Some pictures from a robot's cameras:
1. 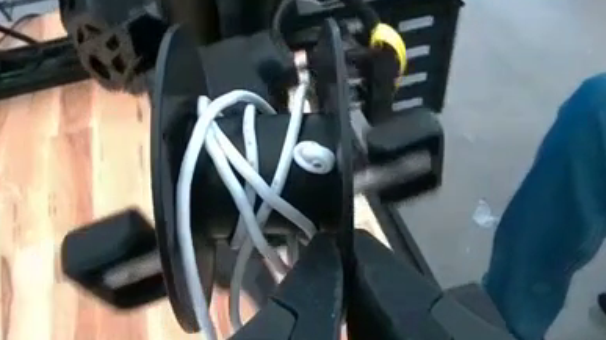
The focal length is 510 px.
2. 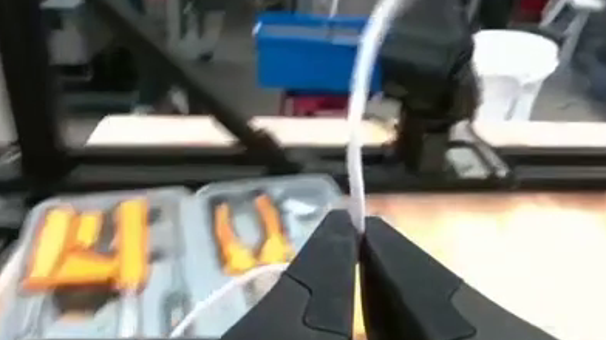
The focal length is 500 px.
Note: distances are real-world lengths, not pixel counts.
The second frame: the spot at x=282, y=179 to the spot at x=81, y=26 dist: 206.6 cm
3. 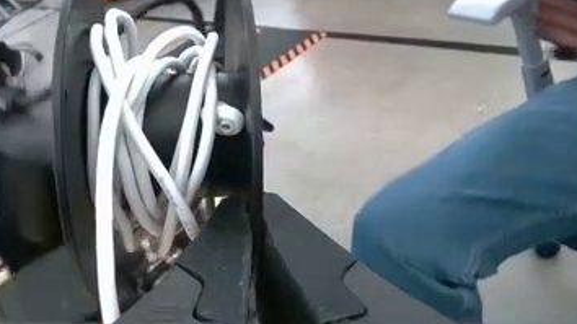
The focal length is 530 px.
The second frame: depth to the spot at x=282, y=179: 46.0 cm
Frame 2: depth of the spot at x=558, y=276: 39.9 cm
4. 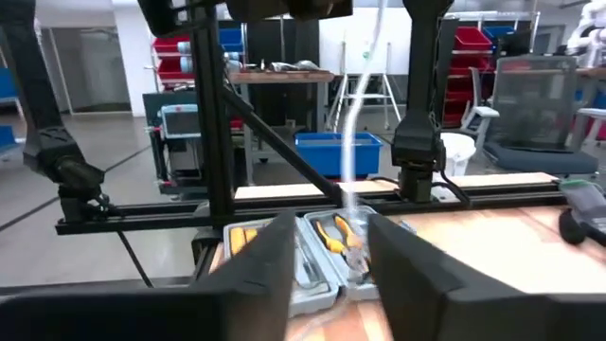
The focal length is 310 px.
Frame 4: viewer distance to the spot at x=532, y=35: 369.2 cm
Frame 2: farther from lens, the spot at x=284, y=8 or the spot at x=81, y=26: the spot at x=284, y=8
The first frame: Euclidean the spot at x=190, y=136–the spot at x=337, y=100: 3.9 cm
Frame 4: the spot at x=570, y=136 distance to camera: 203.4 cm
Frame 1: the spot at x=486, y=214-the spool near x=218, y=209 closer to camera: the spool near x=218, y=209
